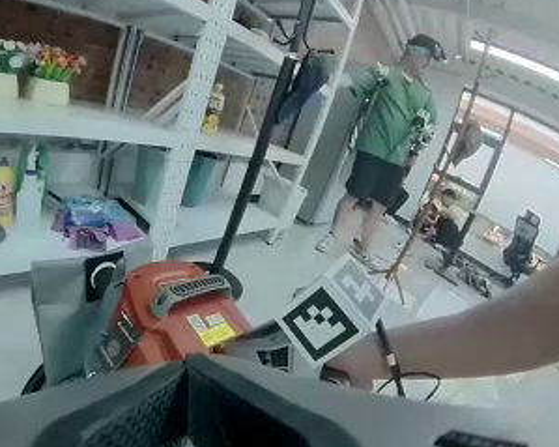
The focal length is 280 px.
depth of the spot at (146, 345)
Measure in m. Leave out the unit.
0.34
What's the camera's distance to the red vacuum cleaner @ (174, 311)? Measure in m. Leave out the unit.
0.39
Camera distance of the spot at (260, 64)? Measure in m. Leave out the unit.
1.35
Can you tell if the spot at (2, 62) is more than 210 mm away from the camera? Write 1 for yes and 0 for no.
1
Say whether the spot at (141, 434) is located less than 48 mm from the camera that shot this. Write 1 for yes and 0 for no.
0
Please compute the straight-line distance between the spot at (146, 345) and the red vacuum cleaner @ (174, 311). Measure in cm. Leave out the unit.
7
